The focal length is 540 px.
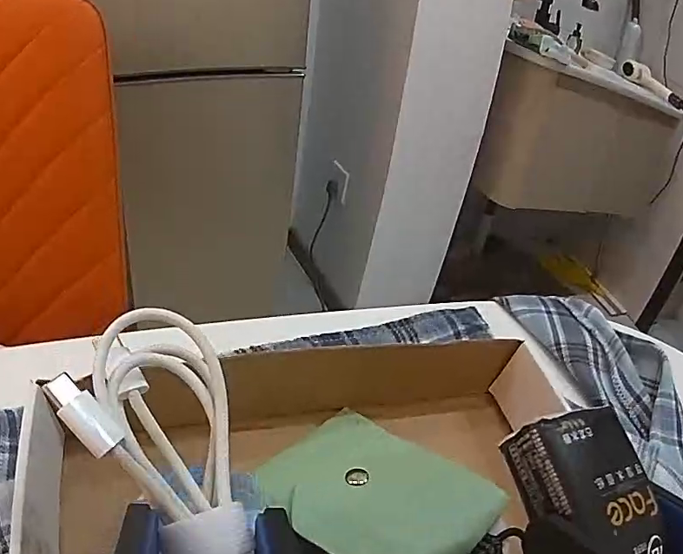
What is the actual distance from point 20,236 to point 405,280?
109.6 centimetres

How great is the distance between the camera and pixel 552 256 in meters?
2.099

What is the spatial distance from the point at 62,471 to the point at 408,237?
1.161 meters

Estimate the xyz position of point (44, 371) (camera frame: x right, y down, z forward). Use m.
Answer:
(-0.155, 0.046, 0.246)

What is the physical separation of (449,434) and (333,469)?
77 mm

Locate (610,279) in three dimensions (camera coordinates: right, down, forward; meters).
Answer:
(1.083, -0.043, 1.947)

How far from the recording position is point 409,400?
0.874 feet

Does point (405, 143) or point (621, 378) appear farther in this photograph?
point (405, 143)

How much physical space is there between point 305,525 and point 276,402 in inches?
2.58

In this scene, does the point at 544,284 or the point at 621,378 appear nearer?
the point at 621,378

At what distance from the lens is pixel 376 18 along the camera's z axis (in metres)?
1.091

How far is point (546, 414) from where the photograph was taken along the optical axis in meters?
0.250

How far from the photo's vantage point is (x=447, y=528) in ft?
0.605

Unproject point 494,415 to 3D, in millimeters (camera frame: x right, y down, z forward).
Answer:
(87, 71, 279)

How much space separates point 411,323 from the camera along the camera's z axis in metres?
0.336

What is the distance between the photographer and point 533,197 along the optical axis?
1.378 meters

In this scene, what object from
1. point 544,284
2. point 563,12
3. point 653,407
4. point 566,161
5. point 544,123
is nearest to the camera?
point 653,407

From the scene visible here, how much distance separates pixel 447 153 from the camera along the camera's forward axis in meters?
1.188

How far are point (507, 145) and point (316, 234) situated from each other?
58.4cm

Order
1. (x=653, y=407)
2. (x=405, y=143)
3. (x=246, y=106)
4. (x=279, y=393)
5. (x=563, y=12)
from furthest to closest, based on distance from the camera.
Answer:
(x=563, y=12)
(x=405, y=143)
(x=246, y=106)
(x=653, y=407)
(x=279, y=393)

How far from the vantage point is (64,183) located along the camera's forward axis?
369mm

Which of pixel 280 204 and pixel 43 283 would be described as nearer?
pixel 43 283

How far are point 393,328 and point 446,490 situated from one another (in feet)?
0.452
